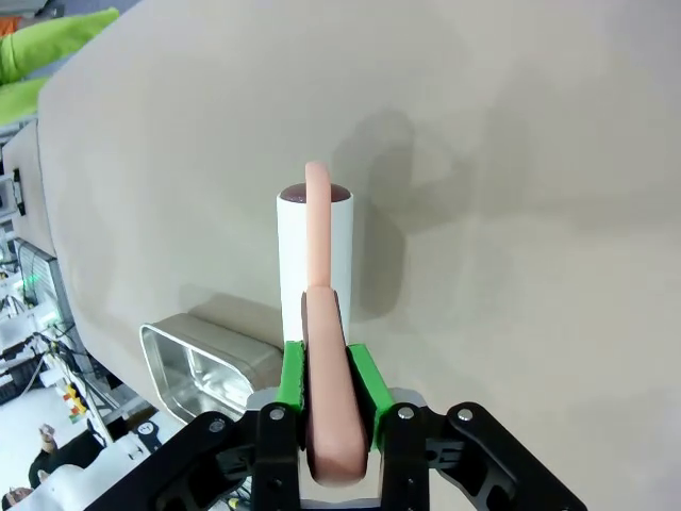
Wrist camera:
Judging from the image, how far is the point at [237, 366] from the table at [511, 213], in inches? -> They're about 9.2in apart.
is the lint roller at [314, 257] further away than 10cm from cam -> Yes.
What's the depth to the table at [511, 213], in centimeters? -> That's 20.4cm.
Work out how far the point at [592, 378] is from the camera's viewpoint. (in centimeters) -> I'd say 20.2cm.
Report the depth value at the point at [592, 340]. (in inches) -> The camera is 7.7in from the point at [592, 340].
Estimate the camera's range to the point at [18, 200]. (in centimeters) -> I'd say 161.1cm.
